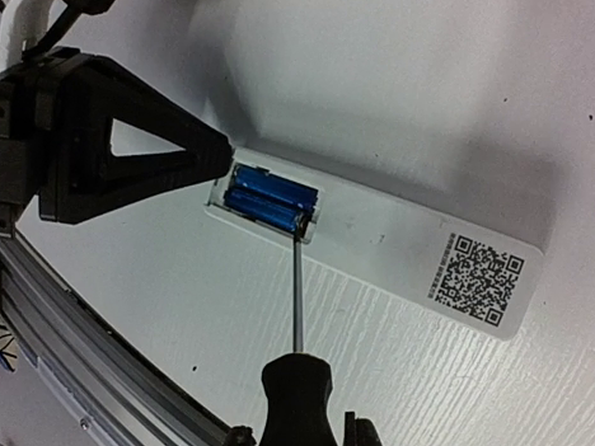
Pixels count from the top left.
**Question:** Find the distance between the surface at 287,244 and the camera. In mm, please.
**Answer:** Estimated at 187 millimetres.

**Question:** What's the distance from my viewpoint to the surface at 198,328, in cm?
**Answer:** Around 24.9 centimetres.

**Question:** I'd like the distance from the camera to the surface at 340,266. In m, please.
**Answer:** Somewhere near 0.175 metres.

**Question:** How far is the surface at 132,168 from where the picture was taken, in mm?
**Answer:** Roughly 190 millimetres from the viewpoint.

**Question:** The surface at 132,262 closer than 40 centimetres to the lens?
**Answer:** yes

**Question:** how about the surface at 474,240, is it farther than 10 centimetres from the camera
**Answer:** yes

